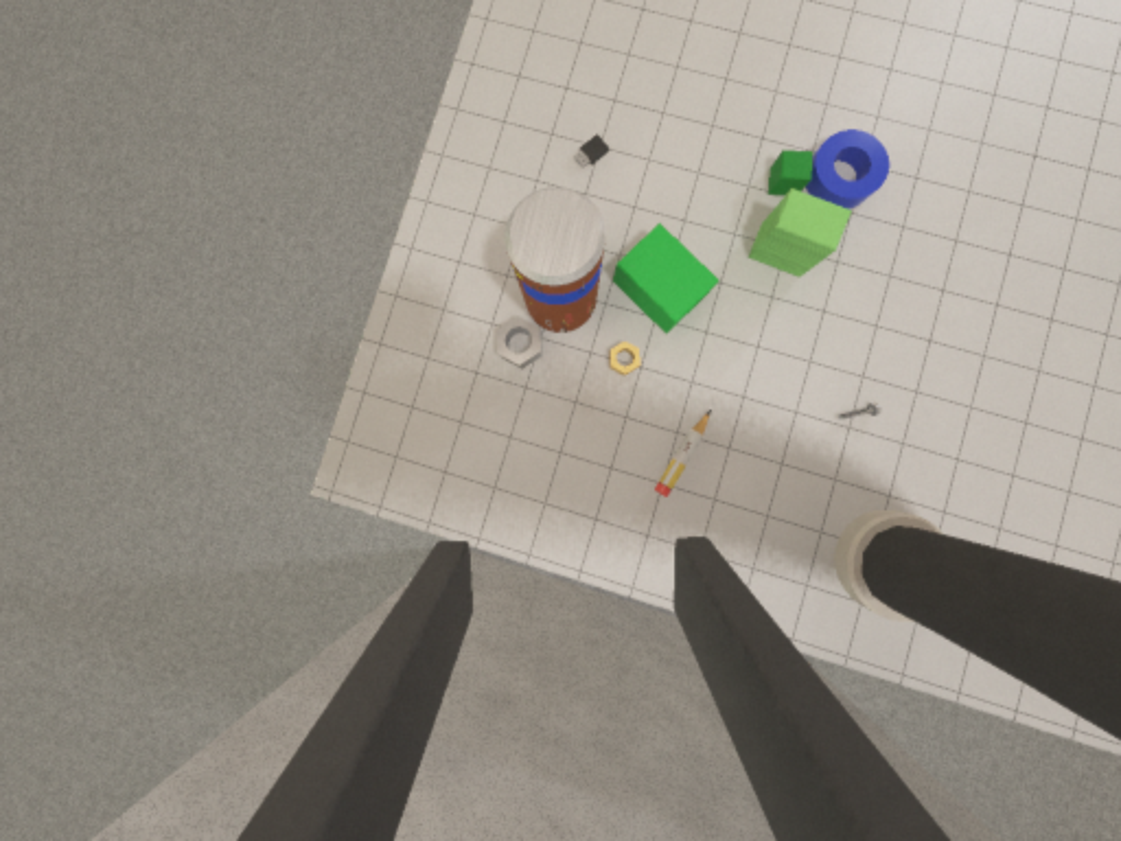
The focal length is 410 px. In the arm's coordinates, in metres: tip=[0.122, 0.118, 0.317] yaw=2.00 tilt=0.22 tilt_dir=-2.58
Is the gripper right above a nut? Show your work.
Nut: pixel (625, 349)
Spot straight below the gripper: (574, 482)
Error right in the image ≈ 0.048 m
Error up in the image ≈ 0.121 m
Image right, in the arm's axes = (cos(yaw), sin(yaw)) = (cos(2.00), sin(2.00)) = (-0.416, 0.909)
Image up, in the arm's axes = (-sin(yaw), cos(yaw)) = (-0.909, -0.416)
Move = error right · image right + error up · image up = 0.048 · (-0.416, 0.909) + 0.121 · (-0.909, -0.416) = (-0.130, -0.007) m
New position = tip + move = (0.122, 0.118) + (-0.130, -0.007) = (-0.008, 0.111) m
Distance to move = √((-0.130)² + (-0.007)²) = 0.130 m
Lined up (within 0.02 m)? 0.130 ≥ 0.02, so no
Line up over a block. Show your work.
Block: pixel (664, 279)
Spot straight below the gripper: (574, 482)
Error right in the image ≈ 0.078 m
Error up in the image ≈ 0.172 m
Image right, in the arm's axes = (cos(yaw), sin(yaw)) = (cos(2.00), sin(2.00)) = (-0.416, 0.909)
Image up, in the arm's axes = (-sin(yaw), cos(yaw)) = (-0.909, -0.416)
Move = error right · image right + error up · image up = 0.078 · (-0.416, 0.909) + 0.172 · (-0.909, -0.416) = (-0.189, -0.001) m
New position = tip + move = (0.122, 0.118) + (-0.189, -0.001) = (-0.067, 0.117) m
Distance to move = √((-0.189)² + (-0.001)²) = 0.189 m
Already lined up (within 0.02 m)? 0.189 ≥ 0.02, so no
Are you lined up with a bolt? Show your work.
Bolt: pixel (859, 412)
Spot straight below the gripper: (574, 482)
Error right in the image ≈ 0.252 m
Error up in the image ≈ 0.060 m
Image right, in the arm's axes = (cos(yaw), sin(yaw)) = (cos(2.00), sin(2.00)) = (-0.416, 0.909)
Image up, in the arm's axes = (-sin(yaw), cos(yaw)) = (-0.909, -0.416)
Move = error right · image right + error up · image up = 0.252 · (-0.416, 0.909) + 0.060 · (-0.909, -0.416) = (-0.159, 0.204) m
New position = tip + move = (0.122, 0.118) + (-0.159, 0.204) = (-0.037, 0.322) m
Distance to move = √((-0.159)² + 0.204²) = 0.259 m
Lined up (within 0.02 m)? 0.259 ≥ 0.02, so no
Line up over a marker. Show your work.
Marker: pixel (682, 456)
Spot straight below the gripper: (574, 482)
Error right in the image ≈ 0.094 m
Error up in the image ≈ 0.024 m
Image right, in the arm's axes = (cos(yaw), sin(yaw)) = (cos(2.00), sin(2.00)) = (-0.416, 0.909)
Image up, in the arm's axes = (-sin(yaw), cos(yaw)) = (-0.909, -0.416)
Move = error right · image right + error up · image up = 0.094 · (-0.416, 0.909) + 0.024 · (-0.909, -0.416) = (-0.061, 0.075) m
New position = tip + move = (0.122, 0.118) + (-0.061, 0.075) = (0.061, 0.193) m
Distance to move = √((-0.061)² + 0.075²) = 0.097 m
Already lined up (within 0.02 m)? 0.097 ≥ 0.02, so no
